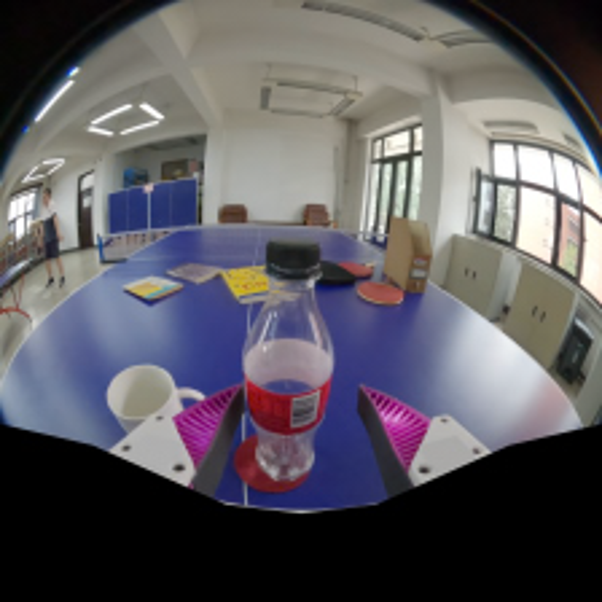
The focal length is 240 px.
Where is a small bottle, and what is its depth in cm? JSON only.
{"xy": [286, 353], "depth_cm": 13.2}
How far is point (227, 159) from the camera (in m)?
5.192
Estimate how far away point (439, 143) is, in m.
2.189
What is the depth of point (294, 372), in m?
0.131
